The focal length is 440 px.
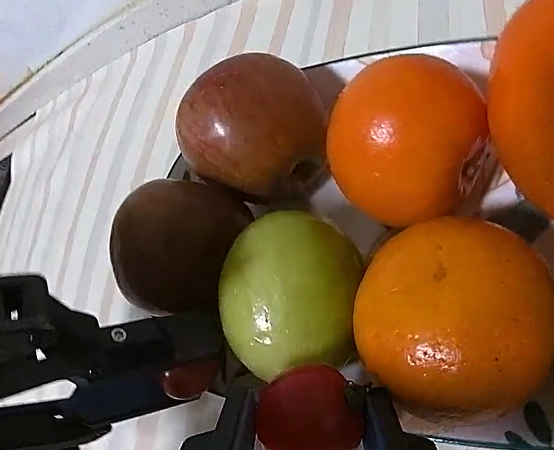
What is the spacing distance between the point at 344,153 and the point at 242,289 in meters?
0.06

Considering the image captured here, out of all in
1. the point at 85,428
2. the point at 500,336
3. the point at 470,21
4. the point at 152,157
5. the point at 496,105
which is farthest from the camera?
the point at 152,157

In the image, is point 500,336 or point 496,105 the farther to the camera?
point 496,105

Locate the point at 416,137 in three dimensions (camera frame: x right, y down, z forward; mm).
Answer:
(41, -27, 125)

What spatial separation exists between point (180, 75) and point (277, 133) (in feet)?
0.62

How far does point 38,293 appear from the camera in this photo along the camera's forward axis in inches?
3.89

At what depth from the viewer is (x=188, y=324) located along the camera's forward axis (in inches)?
5.85

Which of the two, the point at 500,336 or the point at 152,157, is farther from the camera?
the point at 152,157

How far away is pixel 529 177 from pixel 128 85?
1.145ft

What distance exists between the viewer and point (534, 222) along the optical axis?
0.471 ft

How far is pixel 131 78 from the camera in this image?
374 mm

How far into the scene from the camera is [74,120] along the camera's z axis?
418 mm

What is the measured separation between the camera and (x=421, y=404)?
4.20 inches

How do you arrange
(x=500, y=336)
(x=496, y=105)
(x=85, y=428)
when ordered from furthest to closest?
(x=85, y=428)
(x=496, y=105)
(x=500, y=336)

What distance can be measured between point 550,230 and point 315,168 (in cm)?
9.8

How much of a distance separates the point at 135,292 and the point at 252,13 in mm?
232

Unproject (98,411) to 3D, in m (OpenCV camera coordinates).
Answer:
(-0.069, 0.068, 0.148)

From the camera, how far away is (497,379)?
9.6cm

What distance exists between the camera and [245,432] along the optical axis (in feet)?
0.31

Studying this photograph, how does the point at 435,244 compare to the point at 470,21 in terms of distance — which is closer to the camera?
the point at 435,244

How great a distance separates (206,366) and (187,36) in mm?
288

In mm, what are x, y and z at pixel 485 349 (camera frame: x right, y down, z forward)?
(51, 29, 96)

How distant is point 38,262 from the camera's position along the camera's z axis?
1.188 feet
